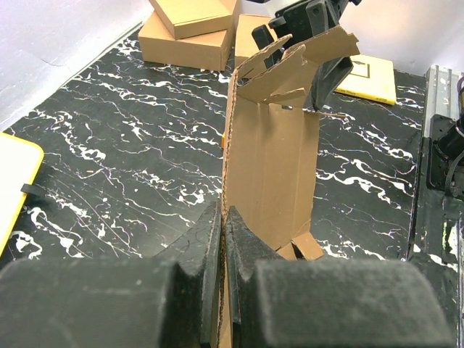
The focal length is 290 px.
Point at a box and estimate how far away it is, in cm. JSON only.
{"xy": [206, 51], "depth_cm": 60.6}
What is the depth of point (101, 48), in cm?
66.6
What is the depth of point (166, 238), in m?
0.41
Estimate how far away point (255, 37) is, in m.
0.39
